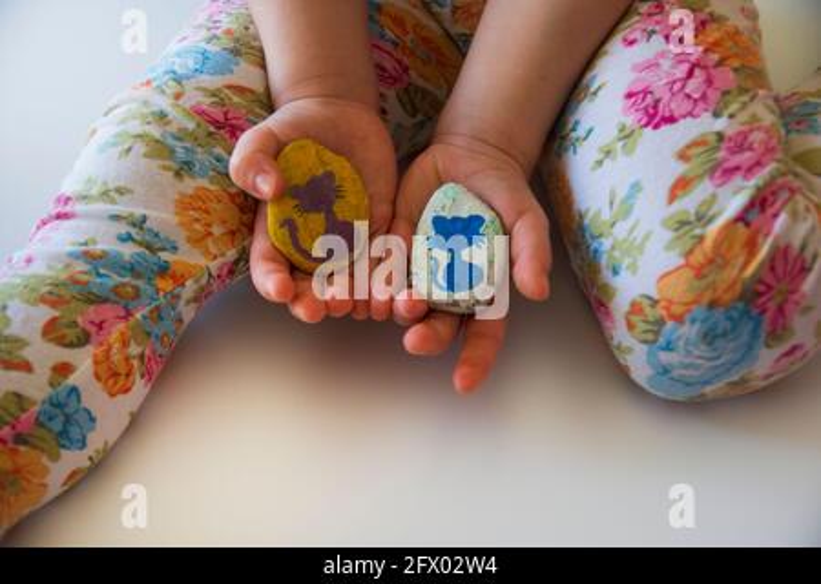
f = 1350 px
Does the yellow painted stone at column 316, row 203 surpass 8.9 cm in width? no
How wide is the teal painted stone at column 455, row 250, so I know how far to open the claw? 3.6 cm
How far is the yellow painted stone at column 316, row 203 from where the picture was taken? 61.6 cm
